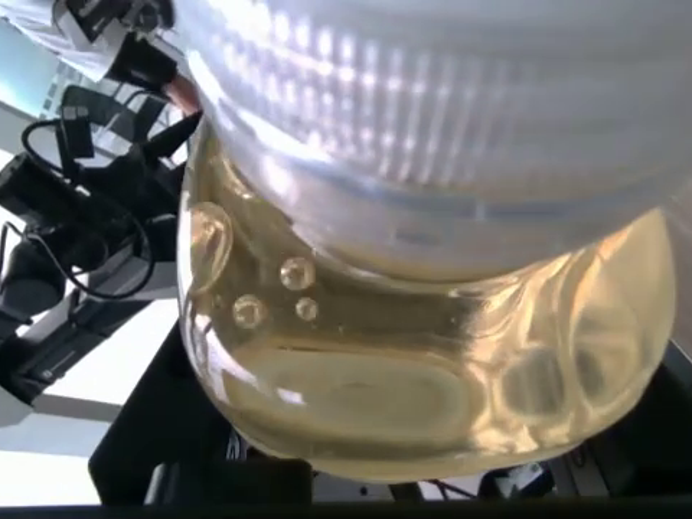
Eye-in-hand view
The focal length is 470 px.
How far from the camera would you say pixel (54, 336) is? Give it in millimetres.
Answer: Somewhere near 521 millimetres.
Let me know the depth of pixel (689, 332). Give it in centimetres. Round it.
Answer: I'd estimate 33 centimetres.
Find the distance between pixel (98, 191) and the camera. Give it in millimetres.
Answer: About 484 millimetres from the camera.
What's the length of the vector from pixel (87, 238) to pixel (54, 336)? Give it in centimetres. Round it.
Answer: About 13 centimetres apart.
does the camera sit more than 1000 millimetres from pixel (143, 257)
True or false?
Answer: false
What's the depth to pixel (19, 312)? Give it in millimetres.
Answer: About 499 millimetres.
